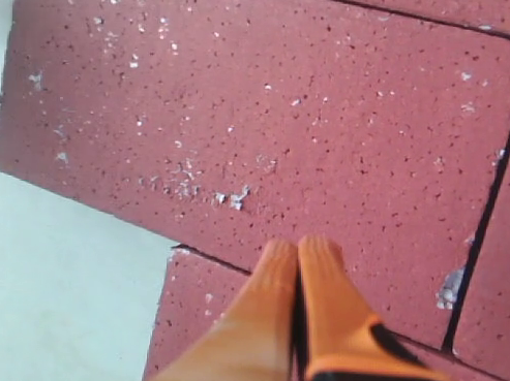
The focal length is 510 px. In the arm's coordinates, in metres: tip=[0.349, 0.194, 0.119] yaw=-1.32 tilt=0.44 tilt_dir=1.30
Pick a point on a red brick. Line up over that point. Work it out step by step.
Red brick: at (362, 121)
Spot straight below the gripper: (381, 196)
Offset right in the picture ≈ -0.009 m
Offset up in the picture ≈ 0.028 m
Picture right, in the arm's axes = (cos(yaw), sin(yaw)) = (cos(-1.32), sin(-1.32)) = (0.248, -0.969)
Picture up, in the arm's axes = (-sin(yaw), cos(yaw)) = (0.969, 0.248)
Move = offset right × picture right + offset up × picture up = -0.009 × (0.248, -0.969) + 0.028 × (0.969, 0.248) = (0.025, 0.016) m
Target = tip + move = (0.349, 0.194) + (0.025, 0.016) = (0.374, 0.210) m
Distance to move = √(0.025² + 0.016²) = 0.030 m
Lined up already (within 0.02 m)? 0.030 ≥ 0.02, so no
